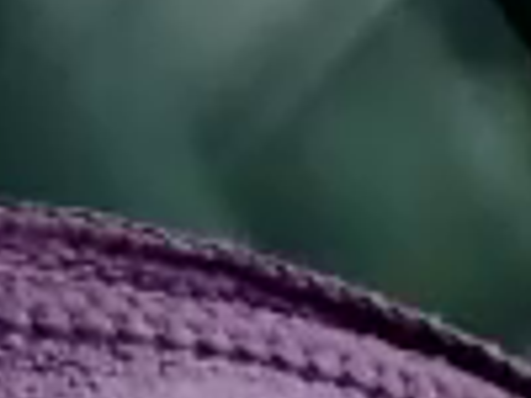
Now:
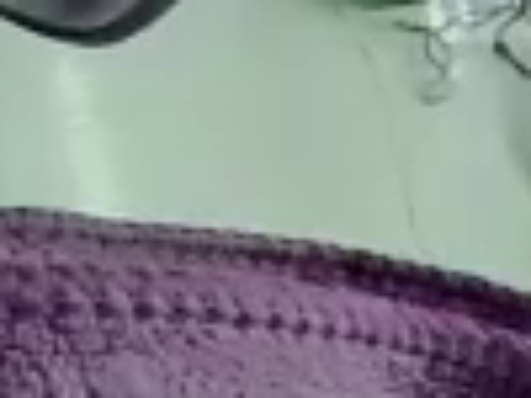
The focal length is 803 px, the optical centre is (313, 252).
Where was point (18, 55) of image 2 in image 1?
out of view
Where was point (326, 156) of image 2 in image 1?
out of view
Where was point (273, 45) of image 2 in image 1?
out of view
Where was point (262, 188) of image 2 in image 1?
out of view
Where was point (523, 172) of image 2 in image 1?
out of view
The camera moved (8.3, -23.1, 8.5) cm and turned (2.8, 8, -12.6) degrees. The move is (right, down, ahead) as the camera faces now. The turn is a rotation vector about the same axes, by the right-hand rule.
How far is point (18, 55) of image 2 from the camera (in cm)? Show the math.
In image 1: out of view, so can't triangulate
Estimated depth ≈ 71.2 cm
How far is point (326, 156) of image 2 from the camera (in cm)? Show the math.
In image 1: out of view, so can't triangulate
Estimated depth ≈ 96.5 cm
